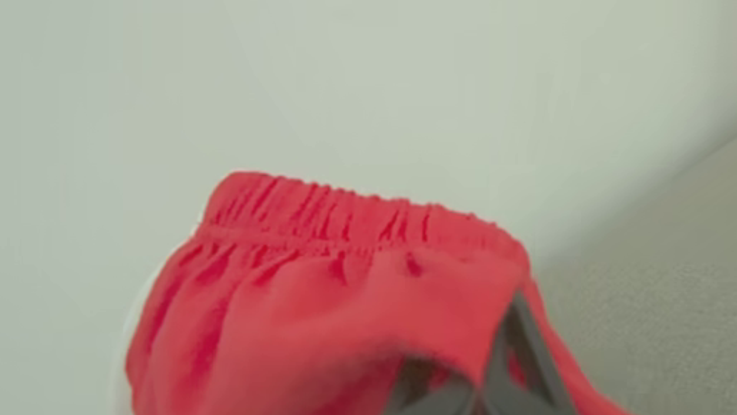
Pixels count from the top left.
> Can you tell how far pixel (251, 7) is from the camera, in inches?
approx. 21.2 in
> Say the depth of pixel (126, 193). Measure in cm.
approx. 50.2 cm
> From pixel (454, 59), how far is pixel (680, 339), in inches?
approx. 13.4 in
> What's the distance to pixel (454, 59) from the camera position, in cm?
approx. 68.1 cm
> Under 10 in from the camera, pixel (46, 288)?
no
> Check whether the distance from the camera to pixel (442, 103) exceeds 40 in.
no
